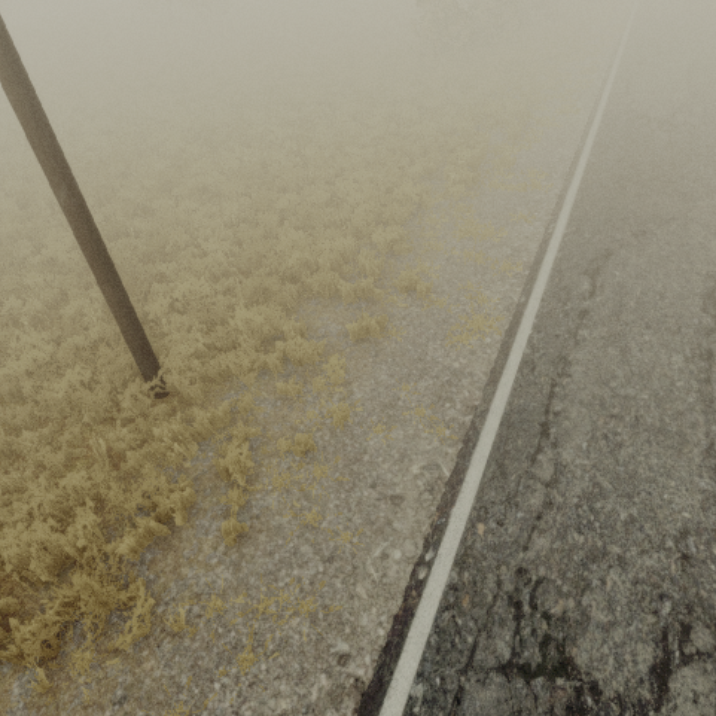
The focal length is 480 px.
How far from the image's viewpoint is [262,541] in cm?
551

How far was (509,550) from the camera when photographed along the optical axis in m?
5.18

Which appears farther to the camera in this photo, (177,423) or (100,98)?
(100,98)

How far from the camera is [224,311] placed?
8299 millimetres

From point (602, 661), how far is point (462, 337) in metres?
4.27

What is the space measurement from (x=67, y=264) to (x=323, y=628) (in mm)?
8837

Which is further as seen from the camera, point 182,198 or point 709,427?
point 182,198

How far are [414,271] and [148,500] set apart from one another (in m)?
5.77

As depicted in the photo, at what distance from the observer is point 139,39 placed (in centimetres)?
2897

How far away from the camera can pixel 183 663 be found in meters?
4.70

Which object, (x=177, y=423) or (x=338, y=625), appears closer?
(x=338, y=625)

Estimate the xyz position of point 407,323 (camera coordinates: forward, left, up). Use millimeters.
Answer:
(8042, -802, 604)

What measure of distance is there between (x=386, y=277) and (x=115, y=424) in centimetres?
526

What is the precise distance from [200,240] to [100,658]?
7823 millimetres

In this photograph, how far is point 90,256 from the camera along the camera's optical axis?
5495 mm

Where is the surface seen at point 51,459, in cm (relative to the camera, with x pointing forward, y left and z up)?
(613, 402, -131)

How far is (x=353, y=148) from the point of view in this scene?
12.9 meters

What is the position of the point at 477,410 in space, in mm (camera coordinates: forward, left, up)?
(6638, -1585, -672)

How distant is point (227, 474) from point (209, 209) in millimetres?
7485

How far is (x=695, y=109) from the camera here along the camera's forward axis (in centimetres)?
1376

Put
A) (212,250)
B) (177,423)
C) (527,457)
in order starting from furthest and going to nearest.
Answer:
1. (212,250)
2. (177,423)
3. (527,457)

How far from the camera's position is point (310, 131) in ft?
48.2

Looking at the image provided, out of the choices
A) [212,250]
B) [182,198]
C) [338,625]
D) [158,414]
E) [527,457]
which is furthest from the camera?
[182,198]
